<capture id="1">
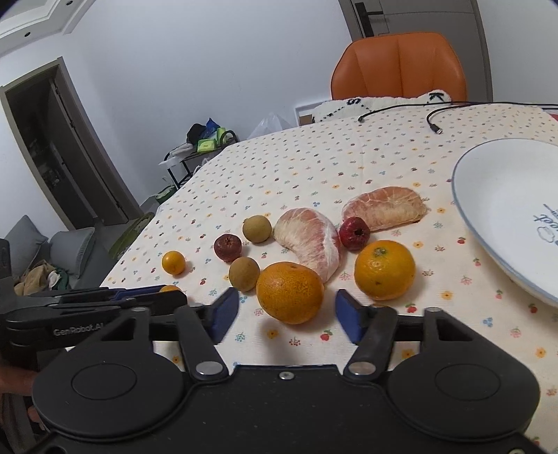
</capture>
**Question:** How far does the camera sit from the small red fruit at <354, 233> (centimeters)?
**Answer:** 19.6

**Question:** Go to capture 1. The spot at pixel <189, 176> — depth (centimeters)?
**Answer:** 211.5

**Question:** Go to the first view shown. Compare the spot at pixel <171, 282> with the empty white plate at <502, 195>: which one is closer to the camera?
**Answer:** empty white plate at <502, 195>

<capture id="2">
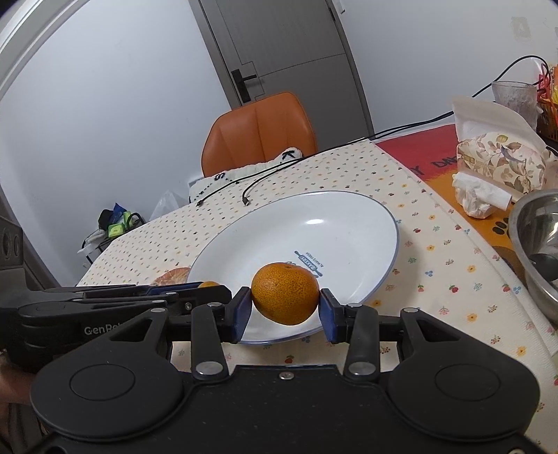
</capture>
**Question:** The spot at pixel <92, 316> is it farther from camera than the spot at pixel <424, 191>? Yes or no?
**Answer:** no

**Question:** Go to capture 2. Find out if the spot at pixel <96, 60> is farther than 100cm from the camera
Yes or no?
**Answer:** yes

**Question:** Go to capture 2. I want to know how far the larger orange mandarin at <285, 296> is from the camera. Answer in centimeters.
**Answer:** 12.7

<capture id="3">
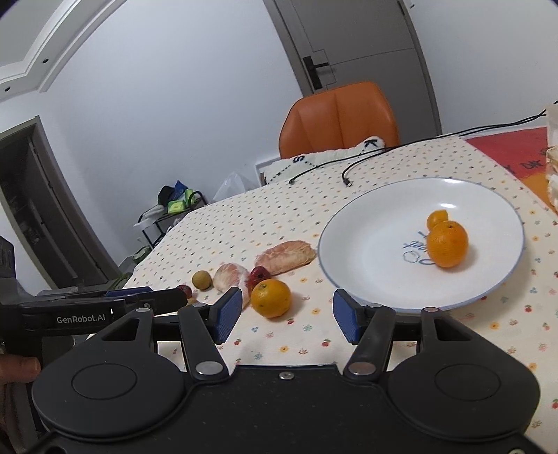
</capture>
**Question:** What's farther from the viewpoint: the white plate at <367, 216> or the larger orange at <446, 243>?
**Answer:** white plate

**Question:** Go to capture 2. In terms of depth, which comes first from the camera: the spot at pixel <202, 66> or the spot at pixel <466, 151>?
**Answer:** spot at pixel <466, 151>

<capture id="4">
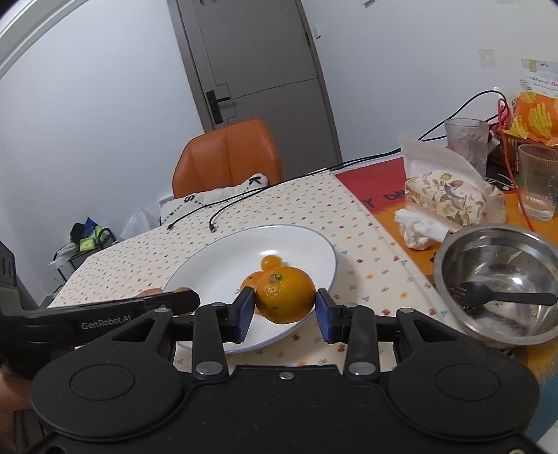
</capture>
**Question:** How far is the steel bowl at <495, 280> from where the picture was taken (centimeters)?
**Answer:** 19.3

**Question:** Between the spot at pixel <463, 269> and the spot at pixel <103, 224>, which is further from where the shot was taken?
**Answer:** spot at pixel <103, 224>

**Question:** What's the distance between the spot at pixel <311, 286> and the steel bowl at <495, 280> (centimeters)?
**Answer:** 20.2

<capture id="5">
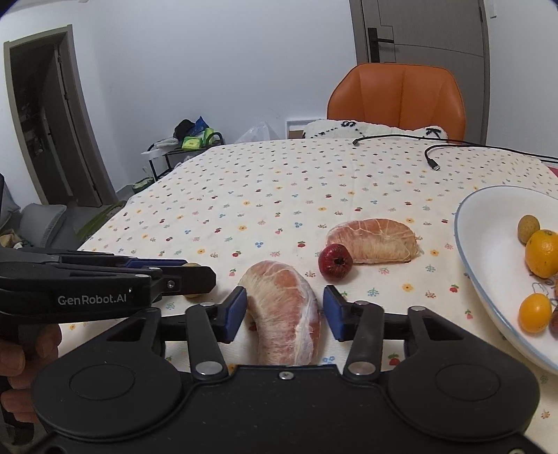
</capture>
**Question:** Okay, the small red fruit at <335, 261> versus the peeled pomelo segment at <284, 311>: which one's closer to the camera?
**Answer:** peeled pomelo segment

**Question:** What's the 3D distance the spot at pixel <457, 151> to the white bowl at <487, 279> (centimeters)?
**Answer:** 32.2

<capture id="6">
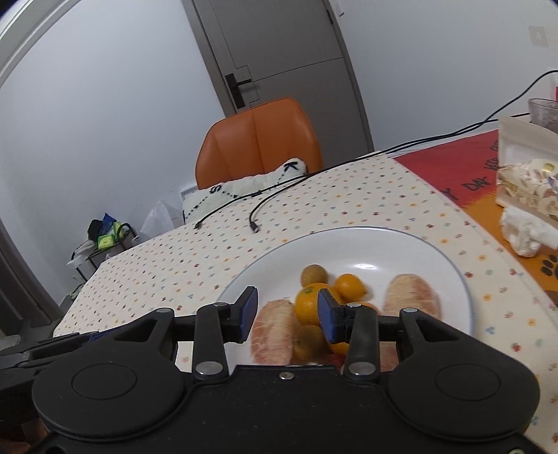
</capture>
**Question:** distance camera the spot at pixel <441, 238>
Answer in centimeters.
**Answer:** 24.7

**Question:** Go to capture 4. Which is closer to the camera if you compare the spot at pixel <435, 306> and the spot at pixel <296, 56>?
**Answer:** spot at pixel <435, 306>

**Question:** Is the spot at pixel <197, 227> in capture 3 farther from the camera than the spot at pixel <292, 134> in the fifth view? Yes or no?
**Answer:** no

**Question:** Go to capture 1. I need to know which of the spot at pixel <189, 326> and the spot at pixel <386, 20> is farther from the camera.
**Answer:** spot at pixel <386, 20>

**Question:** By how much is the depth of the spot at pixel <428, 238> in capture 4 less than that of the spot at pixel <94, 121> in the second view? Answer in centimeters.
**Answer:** 117.4

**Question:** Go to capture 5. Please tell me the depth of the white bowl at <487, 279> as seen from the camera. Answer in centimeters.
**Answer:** 14.8

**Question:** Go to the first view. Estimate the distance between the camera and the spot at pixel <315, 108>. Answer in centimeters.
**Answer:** 85.3

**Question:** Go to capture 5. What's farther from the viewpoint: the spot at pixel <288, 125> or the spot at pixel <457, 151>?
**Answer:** spot at pixel <288, 125>

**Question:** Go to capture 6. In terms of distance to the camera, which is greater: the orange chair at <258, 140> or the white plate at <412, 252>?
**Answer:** orange chair

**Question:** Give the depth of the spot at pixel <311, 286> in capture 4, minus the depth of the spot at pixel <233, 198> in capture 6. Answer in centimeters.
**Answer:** -70.3

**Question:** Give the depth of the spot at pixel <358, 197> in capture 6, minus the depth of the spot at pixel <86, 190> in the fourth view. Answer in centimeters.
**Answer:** -120.2

